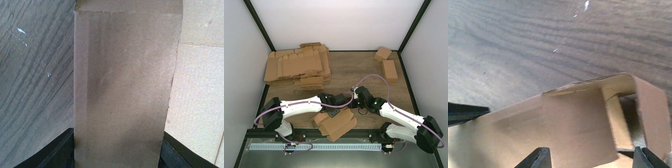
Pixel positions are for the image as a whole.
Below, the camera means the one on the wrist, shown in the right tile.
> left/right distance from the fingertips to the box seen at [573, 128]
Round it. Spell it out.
one centimetre left
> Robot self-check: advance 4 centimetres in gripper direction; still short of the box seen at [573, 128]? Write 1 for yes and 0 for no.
0
